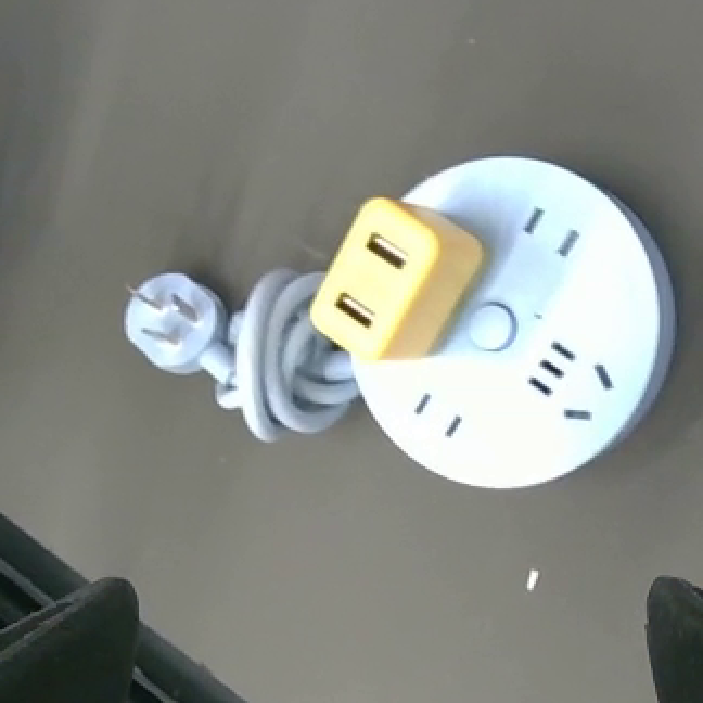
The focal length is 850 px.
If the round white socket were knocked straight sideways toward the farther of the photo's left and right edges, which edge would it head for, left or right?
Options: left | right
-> left
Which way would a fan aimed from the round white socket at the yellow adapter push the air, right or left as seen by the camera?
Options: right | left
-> left
